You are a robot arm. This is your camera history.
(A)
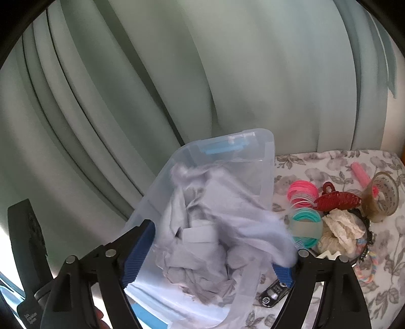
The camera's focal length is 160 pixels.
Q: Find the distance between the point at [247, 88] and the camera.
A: Close to 29 cm.
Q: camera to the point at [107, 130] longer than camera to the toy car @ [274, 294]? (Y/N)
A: Y
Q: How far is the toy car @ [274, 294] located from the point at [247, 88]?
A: Straight line: 40 cm.
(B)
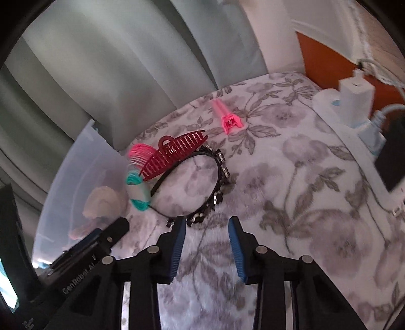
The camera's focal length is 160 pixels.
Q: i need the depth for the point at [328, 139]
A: It's 15 cm away.
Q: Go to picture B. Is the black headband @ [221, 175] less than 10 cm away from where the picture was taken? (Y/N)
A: N
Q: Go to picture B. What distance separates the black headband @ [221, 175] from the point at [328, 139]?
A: About 15 cm, straight-line.
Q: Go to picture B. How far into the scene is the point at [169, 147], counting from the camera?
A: 24 cm.
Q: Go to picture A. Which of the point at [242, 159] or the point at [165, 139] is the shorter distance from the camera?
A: Should be the point at [242, 159].
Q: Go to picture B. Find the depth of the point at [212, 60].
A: About 26 cm.
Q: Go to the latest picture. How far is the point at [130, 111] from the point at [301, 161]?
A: Roughly 40 cm in a straight line.
